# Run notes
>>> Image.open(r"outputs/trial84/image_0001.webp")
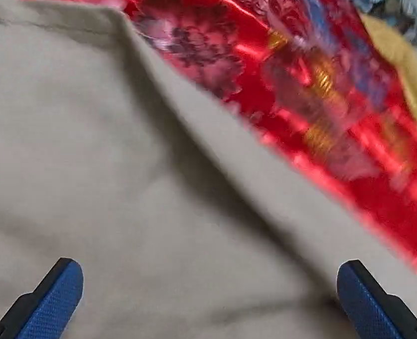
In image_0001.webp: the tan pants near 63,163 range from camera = 0.167 metres.
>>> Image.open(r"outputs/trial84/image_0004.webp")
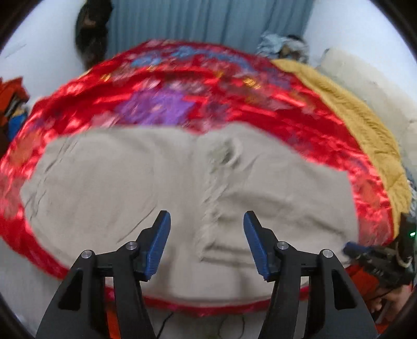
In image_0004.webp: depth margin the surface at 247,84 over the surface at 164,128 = 0.268 metres.
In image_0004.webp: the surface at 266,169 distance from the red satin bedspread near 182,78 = 0.362 metres.
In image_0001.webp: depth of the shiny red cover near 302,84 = 0.400 metres.
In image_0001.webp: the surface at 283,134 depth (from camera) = 0.320 metres.
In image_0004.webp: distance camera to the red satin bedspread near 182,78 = 0.411 metres.
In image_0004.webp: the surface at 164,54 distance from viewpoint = 0.686 metres.
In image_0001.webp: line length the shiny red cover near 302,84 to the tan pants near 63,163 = 0.337 metres.
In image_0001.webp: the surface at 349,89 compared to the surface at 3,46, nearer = The surface at 3,46.
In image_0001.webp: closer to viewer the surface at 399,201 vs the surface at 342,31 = The surface at 399,201.
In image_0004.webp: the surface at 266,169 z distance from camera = 0.240 metres.
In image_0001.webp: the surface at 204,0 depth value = 0.290 metres.
